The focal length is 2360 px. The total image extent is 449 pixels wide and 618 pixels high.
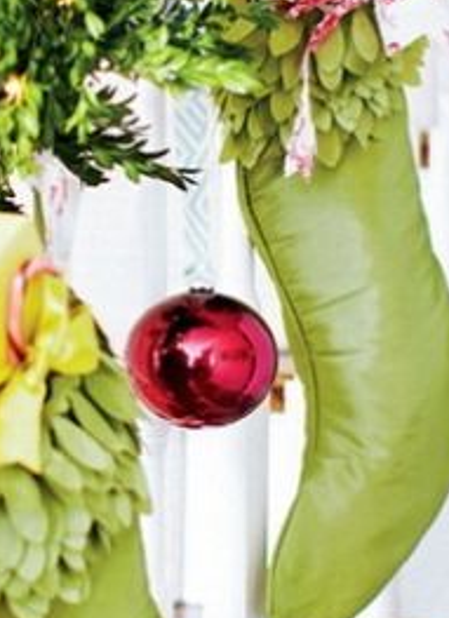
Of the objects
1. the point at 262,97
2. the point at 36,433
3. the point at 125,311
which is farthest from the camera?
the point at 125,311

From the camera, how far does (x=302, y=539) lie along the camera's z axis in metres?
1.70

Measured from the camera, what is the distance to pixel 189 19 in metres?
1.36

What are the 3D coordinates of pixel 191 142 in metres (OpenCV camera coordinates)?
(-0.02, -0.12, 1.63)

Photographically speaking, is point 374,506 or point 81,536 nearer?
point 81,536

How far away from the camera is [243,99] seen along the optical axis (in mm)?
1617

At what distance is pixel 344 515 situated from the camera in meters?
1.68

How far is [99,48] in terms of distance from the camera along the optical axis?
1.32 meters

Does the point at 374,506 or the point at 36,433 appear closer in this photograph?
the point at 36,433

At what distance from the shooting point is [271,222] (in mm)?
1657

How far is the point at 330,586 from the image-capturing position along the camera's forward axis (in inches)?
67.5

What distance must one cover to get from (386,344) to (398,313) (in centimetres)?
2

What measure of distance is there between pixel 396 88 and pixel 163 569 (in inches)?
14.9

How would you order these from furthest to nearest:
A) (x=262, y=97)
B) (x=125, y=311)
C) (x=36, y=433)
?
(x=125, y=311), (x=262, y=97), (x=36, y=433)

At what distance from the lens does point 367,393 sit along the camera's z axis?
5.52 feet

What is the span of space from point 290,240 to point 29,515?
463 millimetres

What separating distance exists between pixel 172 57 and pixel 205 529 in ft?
1.82

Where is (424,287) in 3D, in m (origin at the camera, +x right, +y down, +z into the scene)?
(0.14, -0.02, 1.71)

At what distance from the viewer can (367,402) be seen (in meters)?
1.68

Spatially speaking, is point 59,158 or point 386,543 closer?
point 59,158

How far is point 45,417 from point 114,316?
869 millimetres

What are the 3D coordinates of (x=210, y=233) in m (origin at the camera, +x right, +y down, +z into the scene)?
(-0.01, -0.05, 1.65)

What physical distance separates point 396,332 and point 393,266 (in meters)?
0.05
